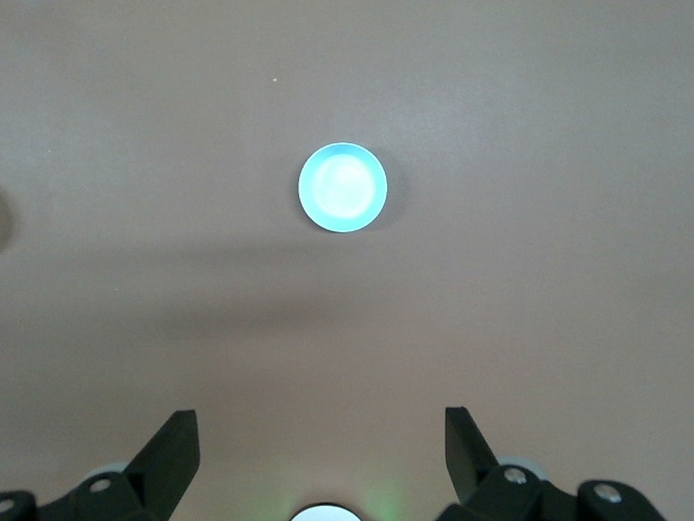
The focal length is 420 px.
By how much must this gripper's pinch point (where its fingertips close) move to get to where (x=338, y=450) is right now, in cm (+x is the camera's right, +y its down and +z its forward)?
(-0.7, 25.6, 53.6)

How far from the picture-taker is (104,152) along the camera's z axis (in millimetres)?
604

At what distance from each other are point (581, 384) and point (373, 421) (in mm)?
341

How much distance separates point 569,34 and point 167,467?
67.7 cm

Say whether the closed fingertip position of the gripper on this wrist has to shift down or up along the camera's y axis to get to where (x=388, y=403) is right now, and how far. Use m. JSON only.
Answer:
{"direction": "down", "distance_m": 0.169}

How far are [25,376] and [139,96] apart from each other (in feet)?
1.60

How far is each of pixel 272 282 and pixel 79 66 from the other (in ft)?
1.33

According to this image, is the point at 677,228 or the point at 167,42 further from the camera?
the point at 677,228

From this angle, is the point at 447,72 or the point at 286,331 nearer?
the point at 447,72

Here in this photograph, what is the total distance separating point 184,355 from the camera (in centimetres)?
66.6

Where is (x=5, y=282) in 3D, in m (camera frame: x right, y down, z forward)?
(-0.534, 0.032, 0.646)

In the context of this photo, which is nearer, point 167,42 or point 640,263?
point 167,42

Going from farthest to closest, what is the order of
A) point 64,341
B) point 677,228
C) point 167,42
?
point 64,341 > point 677,228 > point 167,42

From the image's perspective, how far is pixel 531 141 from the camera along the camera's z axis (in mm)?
595

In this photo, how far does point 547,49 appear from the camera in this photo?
57.0cm

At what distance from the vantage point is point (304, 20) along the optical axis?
0.57 metres

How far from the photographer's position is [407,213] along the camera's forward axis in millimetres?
619

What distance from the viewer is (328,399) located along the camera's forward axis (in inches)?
26.75

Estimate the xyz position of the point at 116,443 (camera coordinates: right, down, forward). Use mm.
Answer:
(-393, 305, 700)

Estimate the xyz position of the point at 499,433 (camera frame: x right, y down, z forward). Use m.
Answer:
(0.247, 0.283, 0.689)

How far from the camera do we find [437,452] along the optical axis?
0.70 meters

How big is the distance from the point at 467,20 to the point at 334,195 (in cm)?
29.8

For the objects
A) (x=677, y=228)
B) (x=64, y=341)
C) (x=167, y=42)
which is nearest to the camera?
(x=167, y=42)

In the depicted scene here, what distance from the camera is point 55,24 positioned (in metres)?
0.57

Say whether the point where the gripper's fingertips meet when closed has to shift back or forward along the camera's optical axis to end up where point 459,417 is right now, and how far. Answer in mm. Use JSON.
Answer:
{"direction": "back", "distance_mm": 27}

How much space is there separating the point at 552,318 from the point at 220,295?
0.52m

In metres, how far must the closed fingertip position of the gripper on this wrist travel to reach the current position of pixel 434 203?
0.49
